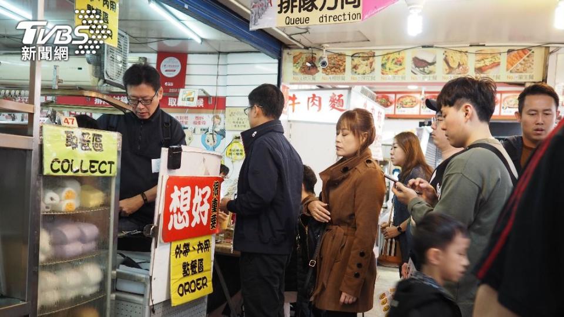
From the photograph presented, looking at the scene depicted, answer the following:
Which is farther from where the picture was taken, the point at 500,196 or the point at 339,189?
the point at 339,189

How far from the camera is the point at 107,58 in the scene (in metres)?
5.03

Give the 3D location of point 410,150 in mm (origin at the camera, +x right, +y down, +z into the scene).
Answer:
(1337, -82, 4727)

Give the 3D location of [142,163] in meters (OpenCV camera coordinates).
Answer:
(-0.94, 0.03, 3.07)

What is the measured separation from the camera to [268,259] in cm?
300

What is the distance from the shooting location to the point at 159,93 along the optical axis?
3.17m

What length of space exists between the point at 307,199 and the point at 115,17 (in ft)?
6.85

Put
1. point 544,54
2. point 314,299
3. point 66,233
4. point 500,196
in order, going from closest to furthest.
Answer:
point 500,196, point 66,233, point 314,299, point 544,54

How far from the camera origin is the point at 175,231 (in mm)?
2797

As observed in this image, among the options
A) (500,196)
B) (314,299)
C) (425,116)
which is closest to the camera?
(500,196)

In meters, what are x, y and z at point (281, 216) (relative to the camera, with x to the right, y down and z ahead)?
(0.00, 0.39, 3.09)

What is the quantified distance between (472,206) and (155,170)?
2009 mm

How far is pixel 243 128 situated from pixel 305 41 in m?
1.80

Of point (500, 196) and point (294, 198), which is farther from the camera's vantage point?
point (294, 198)

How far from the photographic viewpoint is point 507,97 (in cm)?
974

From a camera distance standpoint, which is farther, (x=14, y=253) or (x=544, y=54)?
(x=544, y=54)

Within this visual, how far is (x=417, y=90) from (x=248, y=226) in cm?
916

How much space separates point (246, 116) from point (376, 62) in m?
2.28

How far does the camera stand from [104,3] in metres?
3.44

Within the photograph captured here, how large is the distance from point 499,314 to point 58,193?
219cm

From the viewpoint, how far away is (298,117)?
720 centimetres

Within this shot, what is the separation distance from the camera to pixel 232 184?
200 inches

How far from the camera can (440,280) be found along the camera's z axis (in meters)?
1.92
